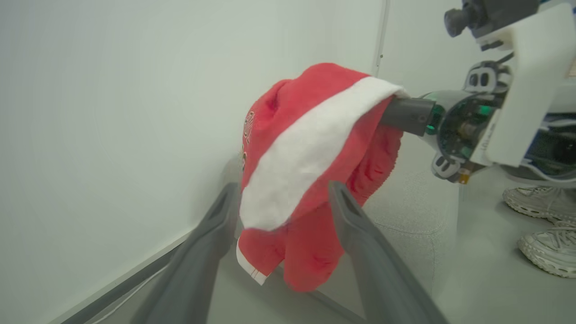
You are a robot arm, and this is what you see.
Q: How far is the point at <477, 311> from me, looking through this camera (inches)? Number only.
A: 21.6
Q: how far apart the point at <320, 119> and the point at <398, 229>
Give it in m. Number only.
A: 0.315
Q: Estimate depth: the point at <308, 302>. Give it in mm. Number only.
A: 587
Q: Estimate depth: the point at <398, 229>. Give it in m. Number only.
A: 0.368
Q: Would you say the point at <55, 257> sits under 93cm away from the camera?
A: Yes.
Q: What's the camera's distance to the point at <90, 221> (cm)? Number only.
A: 47.9
